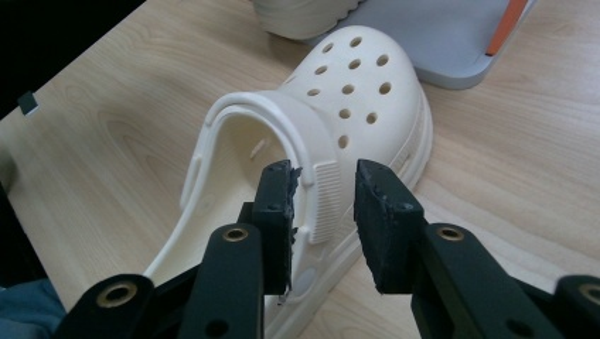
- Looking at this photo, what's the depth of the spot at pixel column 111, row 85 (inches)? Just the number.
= 15
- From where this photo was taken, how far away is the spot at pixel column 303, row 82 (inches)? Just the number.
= 8
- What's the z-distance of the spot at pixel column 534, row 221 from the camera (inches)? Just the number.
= 7
